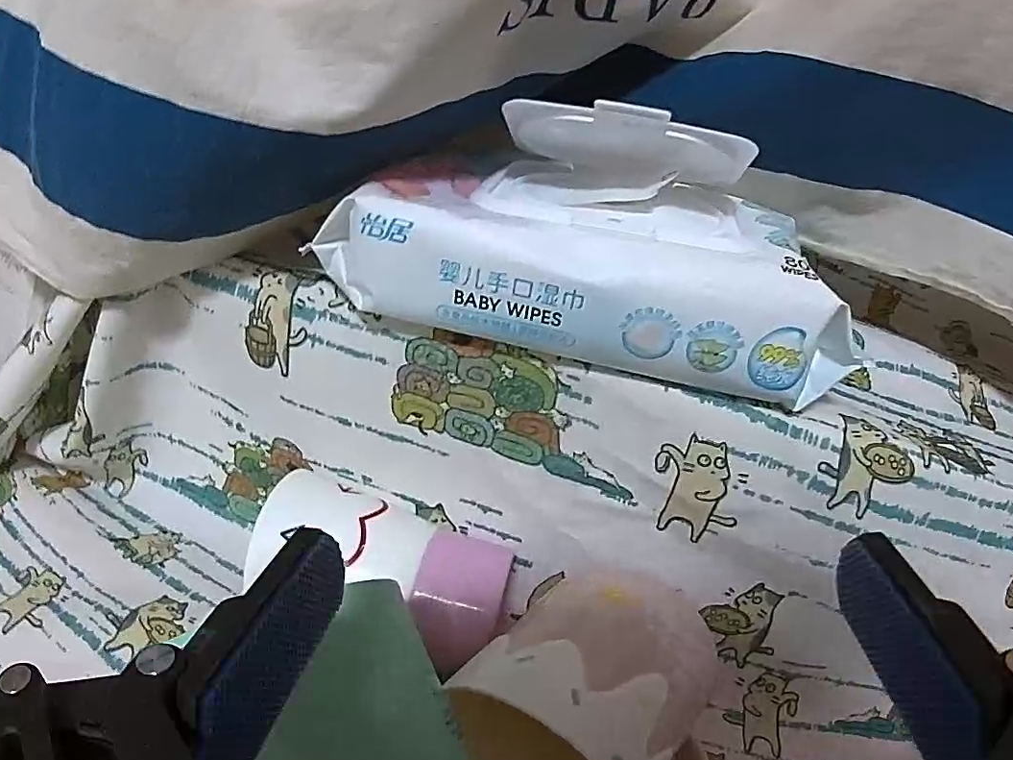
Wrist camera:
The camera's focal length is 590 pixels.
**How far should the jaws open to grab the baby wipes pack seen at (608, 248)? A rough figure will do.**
roughly 98 mm

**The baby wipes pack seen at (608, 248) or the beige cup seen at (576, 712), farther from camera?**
The baby wipes pack lies farther out.

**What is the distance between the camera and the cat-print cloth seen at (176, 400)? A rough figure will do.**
Depth: 274 mm.

